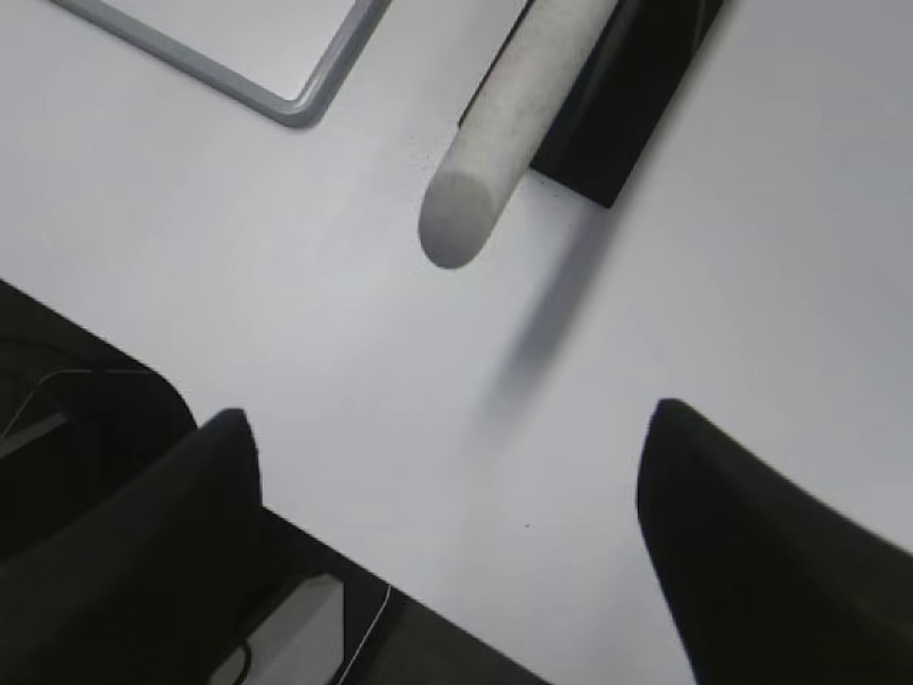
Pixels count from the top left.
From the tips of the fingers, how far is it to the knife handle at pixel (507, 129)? approximately 0.081 m
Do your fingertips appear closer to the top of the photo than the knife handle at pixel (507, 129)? no
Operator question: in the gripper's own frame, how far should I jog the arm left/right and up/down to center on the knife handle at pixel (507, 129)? right by 0.014 m and up by 0.046 m
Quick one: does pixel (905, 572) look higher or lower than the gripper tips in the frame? lower
